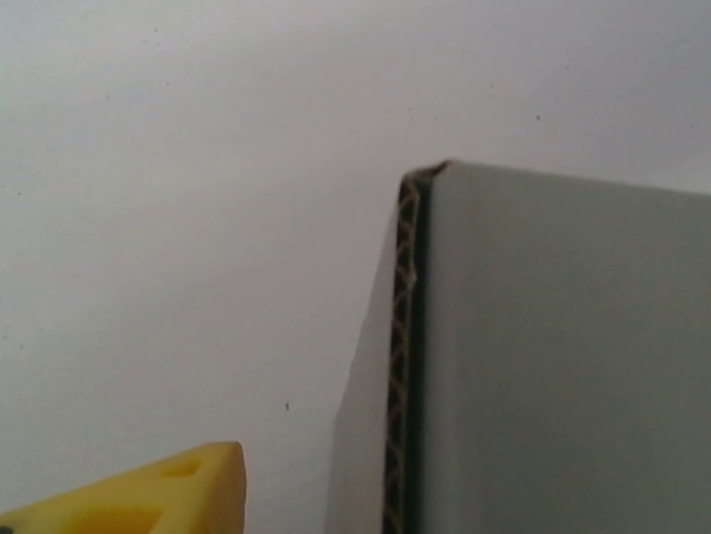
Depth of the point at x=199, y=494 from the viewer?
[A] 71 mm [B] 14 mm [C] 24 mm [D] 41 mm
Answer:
[A] 71 mm
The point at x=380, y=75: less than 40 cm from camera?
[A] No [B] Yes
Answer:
[B] Yes
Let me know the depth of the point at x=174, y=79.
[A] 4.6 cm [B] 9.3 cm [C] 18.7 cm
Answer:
[C] 18.7 cm
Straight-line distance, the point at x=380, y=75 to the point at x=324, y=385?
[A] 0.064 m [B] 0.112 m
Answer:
[B] 0.112 m
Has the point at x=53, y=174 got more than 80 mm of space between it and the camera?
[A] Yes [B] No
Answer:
[A] Yes
